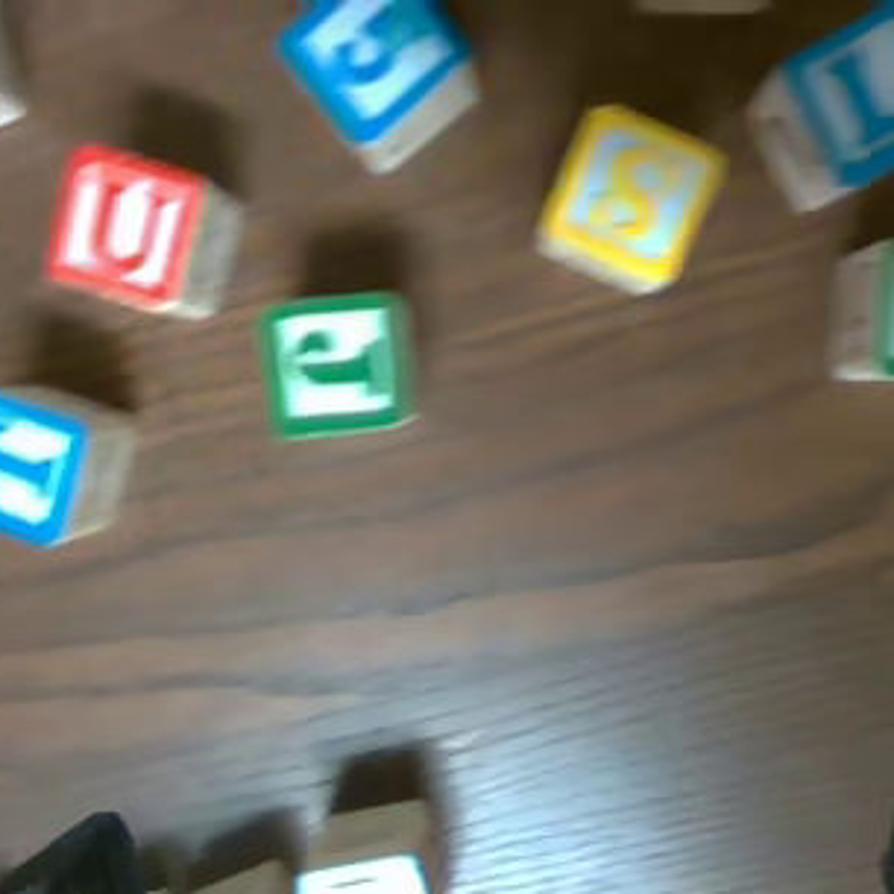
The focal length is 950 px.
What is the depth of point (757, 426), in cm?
24.2
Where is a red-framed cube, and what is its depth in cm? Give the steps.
Location: (148, 230)
Edges: (122, 304), (166, 164)
Span in the image = sqrt((166 - 122)^2 + (304 - 164)^2) = 147 px
True span ≈ 3.2 cm
Distance from the camera = focal length * true span / span in the image = 950 * 3.2 / 147 = 20.7 cm
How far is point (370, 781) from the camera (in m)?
0.26
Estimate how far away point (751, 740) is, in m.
0.25
